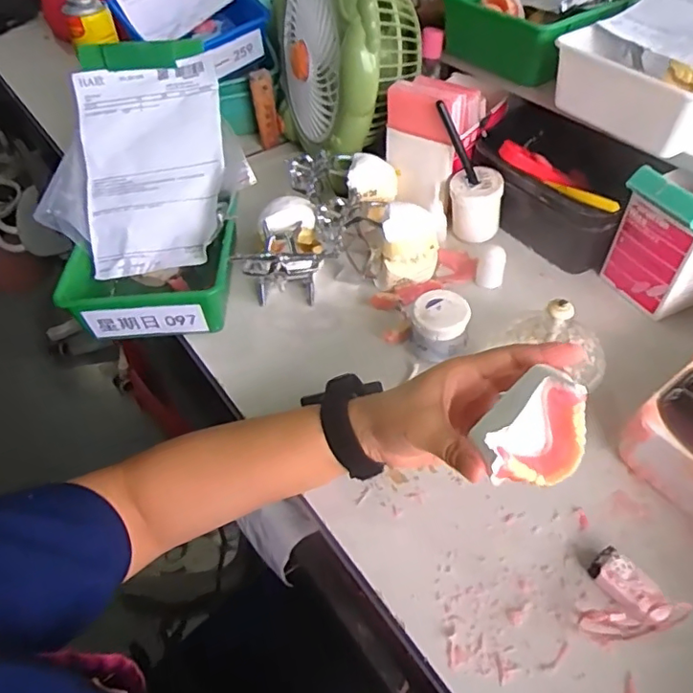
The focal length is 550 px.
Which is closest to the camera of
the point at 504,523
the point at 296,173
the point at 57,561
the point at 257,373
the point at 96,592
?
the point at 57,561

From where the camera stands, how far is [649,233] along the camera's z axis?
0.517m

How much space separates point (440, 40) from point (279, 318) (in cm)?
39.2

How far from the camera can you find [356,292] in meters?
0.593

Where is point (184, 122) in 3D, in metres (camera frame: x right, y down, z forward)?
(-0.161, -0.222, 0.550)

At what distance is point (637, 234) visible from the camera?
531 millimetres

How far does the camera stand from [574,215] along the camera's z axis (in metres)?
0.554

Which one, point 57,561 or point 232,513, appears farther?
point 232,513

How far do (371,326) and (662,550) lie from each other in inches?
12.00

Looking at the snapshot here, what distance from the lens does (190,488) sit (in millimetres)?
405

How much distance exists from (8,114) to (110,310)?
4.727 ft

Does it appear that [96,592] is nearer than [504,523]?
Yes

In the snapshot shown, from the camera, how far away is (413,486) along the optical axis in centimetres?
43.9

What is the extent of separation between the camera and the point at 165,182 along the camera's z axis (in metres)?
0.543

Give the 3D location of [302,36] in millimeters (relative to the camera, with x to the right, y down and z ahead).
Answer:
(-52, -372, 666)

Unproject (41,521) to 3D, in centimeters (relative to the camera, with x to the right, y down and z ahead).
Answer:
(-18.8, 10.8, 34.2)

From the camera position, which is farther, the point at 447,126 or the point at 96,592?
the point at 447,126

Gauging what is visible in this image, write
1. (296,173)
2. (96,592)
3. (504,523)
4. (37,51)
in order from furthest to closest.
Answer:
(37,51)
(296,173)
(504,523)
(96,592)

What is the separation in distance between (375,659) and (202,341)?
1.046 ft

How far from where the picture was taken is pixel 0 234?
128.6cm

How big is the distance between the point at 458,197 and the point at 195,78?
0.959ft

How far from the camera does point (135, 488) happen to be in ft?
1.320

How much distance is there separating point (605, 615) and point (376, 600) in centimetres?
14.7
